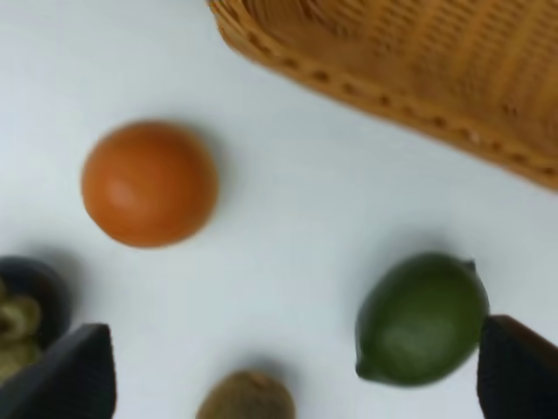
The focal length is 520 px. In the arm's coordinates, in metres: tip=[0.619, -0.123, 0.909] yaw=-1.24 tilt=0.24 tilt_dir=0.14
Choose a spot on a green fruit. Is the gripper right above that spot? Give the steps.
Green fruit: at (421, 319)
Where the gripper would land: (271, 218)
Gap right in the picture ≈ 0.067 m
Gap up in the picture ≈ -0.037 m
Picture right, in the arm's axes = (cos(yaw), sin(yaw)) = (cos(-1.24), sin(-1.24)) = (0.325, -0.946)
Picture up, in the arm's axes = (-sin(yaw), cos(yaw)) = (0.946, 0.325)
Move = gap right × picture right + gap up × picture up = 0.067 × (0.325, -0.946) + (-0.037) × (0.946, 0.325) = (-0.013, -0.075) m
New position = tip + move = (0.619, -0.123) + (-0.013, -0.075) = (0.606, -0.198) m
Length of the move = √((-0.013)² + (-0.075)²) = 0.076 m
Lined up (within 0.02 m)? 0.076 ≥ 0.02, so no
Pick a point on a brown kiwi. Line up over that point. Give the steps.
Brown kiwi: at (248, 394)
Where the gripper would land: (271, 218)
Gap right in the picture ≈ -0.013 m
Gap up in the picture ≈ -0.083 m
Picture right, in the arm's axes = (cos(yaw), sin(yaw)) = (cos(-1.24), sin(-1.24)) = (0.325, -0.946)
Picture up, in the arm's axes = (-sin(yaw), cos(yaw)) = (0.946, 0.325)
Move = gap right × picture right + gap up × picture up = -0.013 × (0.325, -0.946) + (-0.083) × (0.946, 0.325) = (-0.083, -0.015) m
New position = tip + move = (0.619, -0.123) + (-0.083, -0.015) = (0.536, -0.138) m
Length of the move = √((-0.083)² + (-0.015)²) = 0.084 m
Already lined up (within 0.02 m)? 0.084 ≥ 0.02, so no
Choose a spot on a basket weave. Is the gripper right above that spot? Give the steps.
Basket weave: at (462, 72)
Where the gripper would land: (271, 218)
Gap right in the picture ≈ 0.099 m
Gap up in the picture ≈ 0.079 m
Picture right, in the arm's axes = (cos(yaw), sin(yaw)) = (cos(-1.24), sin(-1.24)) = (0.325, -0.946)
Picture up, in the arm's axes = (-sin(yaw), cos(yaw)) = (0.946, 0.325)
Move = gap right × picture right + gap up × picture up = 0.099 × (0.325, -0.946) + 0.079 × (0.946, 0.325) = (0.107, -0.068) m
New position = tip + move = (0.619, -0.123) + (0.107, -0.068) = (0.726, -0.191) m
Length of the move = √(0.107² + (-0.068)²) = 0.127 m
Lined up (within 0.02 m)? 0.127 ≥ 0.02, so no
